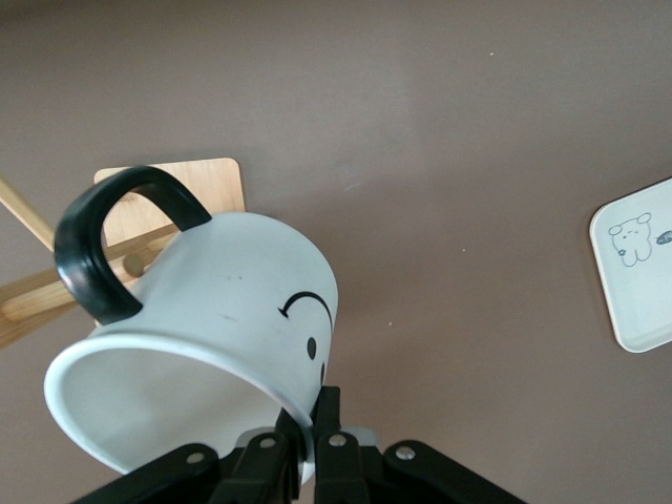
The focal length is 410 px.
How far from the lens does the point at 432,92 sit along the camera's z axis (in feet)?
1.547

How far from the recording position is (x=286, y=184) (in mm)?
477

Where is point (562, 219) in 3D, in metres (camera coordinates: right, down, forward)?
(0.285, -0.047, 0.516)

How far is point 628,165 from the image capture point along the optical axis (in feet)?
1.672

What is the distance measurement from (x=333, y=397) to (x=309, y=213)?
352mm

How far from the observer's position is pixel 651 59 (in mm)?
486

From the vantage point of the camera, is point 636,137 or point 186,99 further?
point 636,137

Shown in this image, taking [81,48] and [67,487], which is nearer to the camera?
[81,48]

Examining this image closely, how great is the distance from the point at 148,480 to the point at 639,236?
2.038 feet

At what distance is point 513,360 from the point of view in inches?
21.64

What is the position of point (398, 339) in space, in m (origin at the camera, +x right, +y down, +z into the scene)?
(0.077, 0.108, 0.529)

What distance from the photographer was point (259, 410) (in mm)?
182

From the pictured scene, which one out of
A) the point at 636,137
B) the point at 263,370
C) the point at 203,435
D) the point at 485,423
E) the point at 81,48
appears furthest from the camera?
the point at 485,423

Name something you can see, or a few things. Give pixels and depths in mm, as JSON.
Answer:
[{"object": "handle", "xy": [81, 244], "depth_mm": 108}]

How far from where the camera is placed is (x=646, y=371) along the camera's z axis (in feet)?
1.876

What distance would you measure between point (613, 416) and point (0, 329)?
2.332 ft

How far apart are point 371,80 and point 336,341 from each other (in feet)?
1.044

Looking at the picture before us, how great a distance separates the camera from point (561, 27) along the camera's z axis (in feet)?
1.540
